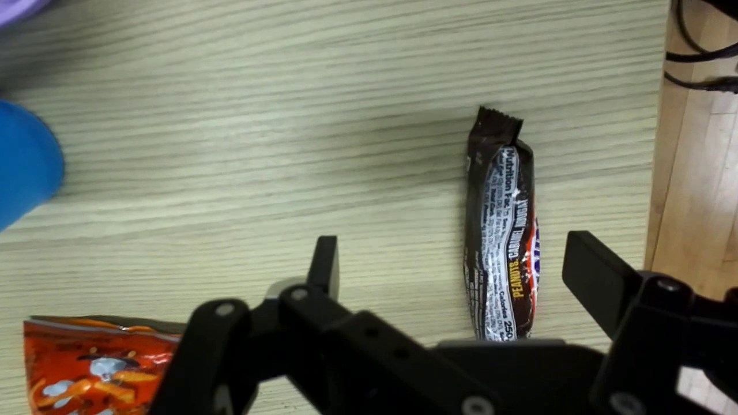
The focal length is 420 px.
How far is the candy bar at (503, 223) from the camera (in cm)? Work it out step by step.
Actual size ≈ 3.4 cm
Edges: (464, 223), (537, 224)
Size in the image = √((537 - 464)² + (224 - 223)²) = 73 px
Depth = focal length × actual size / size in the image = 420 × 3.4 / 73 = 19.6 cm
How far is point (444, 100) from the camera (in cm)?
20.7
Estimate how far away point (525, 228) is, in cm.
20.3
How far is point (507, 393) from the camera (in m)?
0.083
